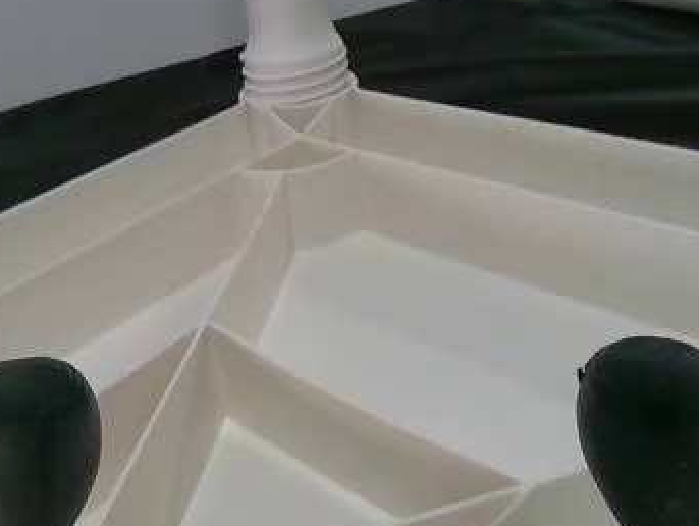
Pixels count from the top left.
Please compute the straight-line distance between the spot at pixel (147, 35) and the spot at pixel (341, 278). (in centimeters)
28.0 cm.
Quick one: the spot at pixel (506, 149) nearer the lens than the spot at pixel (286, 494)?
No.
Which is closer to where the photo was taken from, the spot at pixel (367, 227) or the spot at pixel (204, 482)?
The spot at pixel (204, 482).
